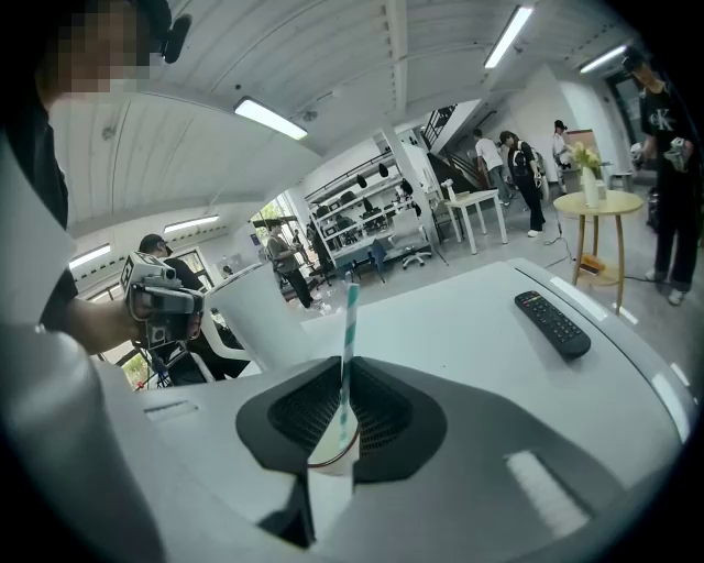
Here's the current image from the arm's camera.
camera distance pixel [329, 219] minus pixel [470, 231]: 1.5 m
farther object (pixel [287, 170] | pixel [228, 245]): Pixel [228, 245]
lens-to-pixel [241, 203] distance: 3.5 m
pixel [400, 288] distance to camera: 2.1 m
viewer distance to pixel [274, 196]: 3.8 m
range pixel [228, 245] to pixel [287, 170]: 3.0 m
